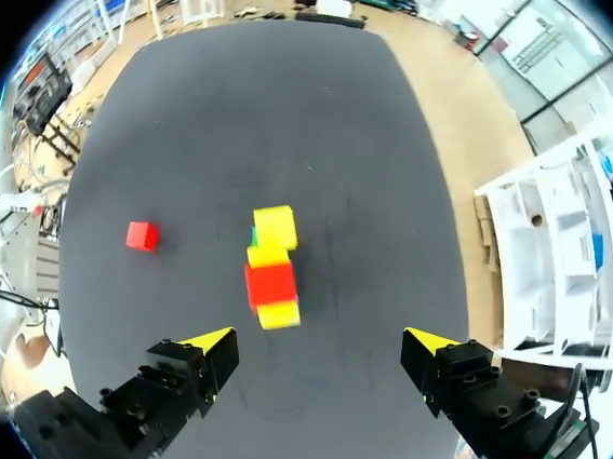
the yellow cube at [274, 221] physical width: 0.032 meters.
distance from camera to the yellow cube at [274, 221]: 0.176 meters.
